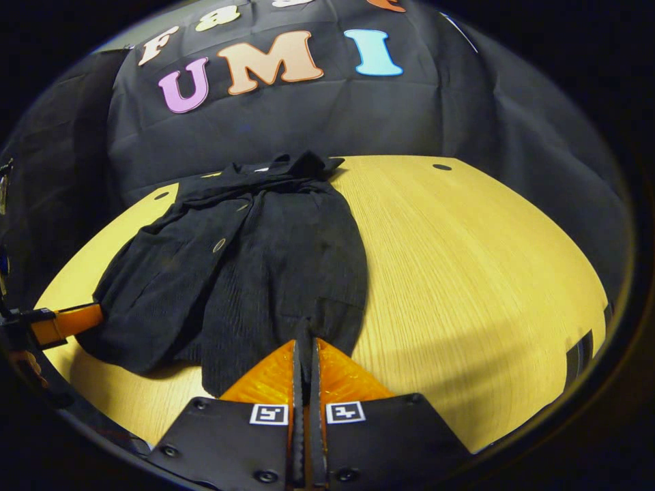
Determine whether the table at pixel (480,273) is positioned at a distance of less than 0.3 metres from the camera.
yes
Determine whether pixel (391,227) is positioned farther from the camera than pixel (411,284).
yes
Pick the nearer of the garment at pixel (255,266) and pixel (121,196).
garment at pixel (255,266)
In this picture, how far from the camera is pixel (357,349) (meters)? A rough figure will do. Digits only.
0.14
